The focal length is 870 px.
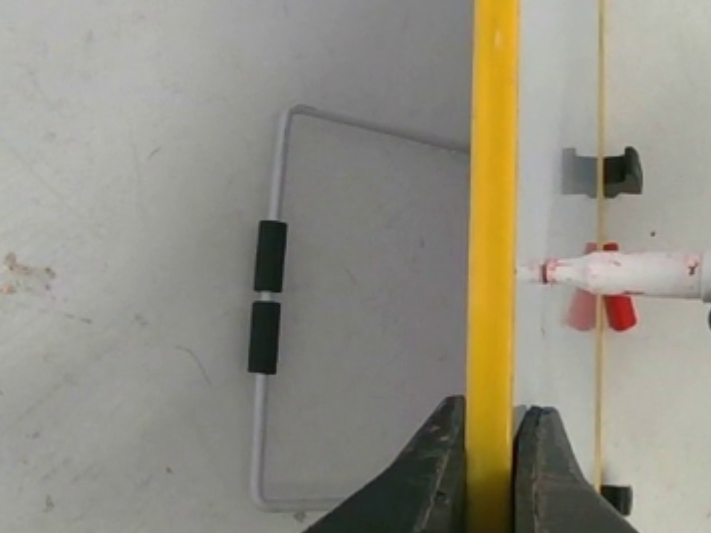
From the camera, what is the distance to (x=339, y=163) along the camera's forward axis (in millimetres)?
354

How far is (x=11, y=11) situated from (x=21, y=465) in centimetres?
14.7

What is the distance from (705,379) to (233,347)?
250 millimetres

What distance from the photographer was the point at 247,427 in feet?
1.078

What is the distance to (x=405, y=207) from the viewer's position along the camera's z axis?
36.5 centimetres

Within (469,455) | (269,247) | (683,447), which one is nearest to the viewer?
(469,455)

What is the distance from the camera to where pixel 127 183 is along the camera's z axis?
1.053 feet

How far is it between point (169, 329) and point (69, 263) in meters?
0.039

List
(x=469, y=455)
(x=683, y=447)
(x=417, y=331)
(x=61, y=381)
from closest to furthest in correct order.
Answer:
1. (x=469, y=455)
2. (x=61, y=381)
3. (x=417, y=331)
4. (x=683, y=447)

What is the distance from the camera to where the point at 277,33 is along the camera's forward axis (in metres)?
0.349

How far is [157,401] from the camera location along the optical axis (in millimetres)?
317

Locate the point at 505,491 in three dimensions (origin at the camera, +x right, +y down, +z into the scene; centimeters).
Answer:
(1.9, 2.9, 11.0)

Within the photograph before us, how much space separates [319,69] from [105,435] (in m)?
0.158

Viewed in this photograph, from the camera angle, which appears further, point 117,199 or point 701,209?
point 701,209

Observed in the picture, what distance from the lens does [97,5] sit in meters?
0.323

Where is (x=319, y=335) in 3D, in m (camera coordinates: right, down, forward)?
(-0.012, 0.027, 0.344)

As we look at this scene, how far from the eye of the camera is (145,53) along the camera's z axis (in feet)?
1.077

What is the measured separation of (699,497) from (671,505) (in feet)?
0.068

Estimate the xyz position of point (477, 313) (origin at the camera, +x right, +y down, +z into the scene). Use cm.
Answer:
(1.7, 0.6, 11.6)

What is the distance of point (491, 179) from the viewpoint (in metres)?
0.118

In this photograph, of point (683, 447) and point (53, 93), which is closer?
point (53, 93)

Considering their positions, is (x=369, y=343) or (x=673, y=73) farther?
(x=673, y=73)

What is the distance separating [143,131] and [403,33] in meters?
0.116
